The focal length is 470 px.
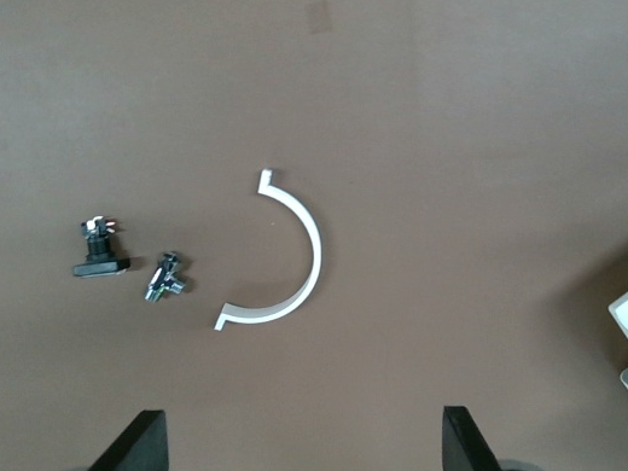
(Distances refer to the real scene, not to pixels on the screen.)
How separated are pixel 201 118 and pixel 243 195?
3.62 inches

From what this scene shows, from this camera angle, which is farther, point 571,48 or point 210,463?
point 210,463

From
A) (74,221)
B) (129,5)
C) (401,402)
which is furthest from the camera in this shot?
(401,402)

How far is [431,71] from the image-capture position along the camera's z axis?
0.493m

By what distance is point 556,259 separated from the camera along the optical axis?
0.541 meters

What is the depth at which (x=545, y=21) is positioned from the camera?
0.480 metres

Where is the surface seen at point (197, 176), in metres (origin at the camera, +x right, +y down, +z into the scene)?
(-0.127, -0.064, 0.522)

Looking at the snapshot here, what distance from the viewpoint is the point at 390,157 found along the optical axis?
0.515 m

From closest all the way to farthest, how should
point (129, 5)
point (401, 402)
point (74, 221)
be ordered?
point (129, 5) → point (74, 221) → point (401, 402)

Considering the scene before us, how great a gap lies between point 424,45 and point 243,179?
24.0 cm

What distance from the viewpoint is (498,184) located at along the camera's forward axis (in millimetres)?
521

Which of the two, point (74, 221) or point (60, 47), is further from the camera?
point (74, 221)

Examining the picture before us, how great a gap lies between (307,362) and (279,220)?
181 millimetres

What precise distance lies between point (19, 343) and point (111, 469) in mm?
548

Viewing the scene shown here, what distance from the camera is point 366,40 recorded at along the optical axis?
486 millimetres

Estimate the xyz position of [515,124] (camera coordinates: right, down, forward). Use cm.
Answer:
(22.2, -12.2, 50.5)

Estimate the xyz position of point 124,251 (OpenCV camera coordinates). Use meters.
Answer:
(-0.214, 0.019, 0.542)

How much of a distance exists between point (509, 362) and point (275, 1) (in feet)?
1.632

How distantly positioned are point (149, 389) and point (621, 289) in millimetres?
593

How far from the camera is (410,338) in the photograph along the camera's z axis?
22.27 inches

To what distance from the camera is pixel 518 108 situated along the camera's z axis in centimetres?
50.1

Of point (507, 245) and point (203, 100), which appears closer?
point (203, 100)

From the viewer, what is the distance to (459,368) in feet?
1.887
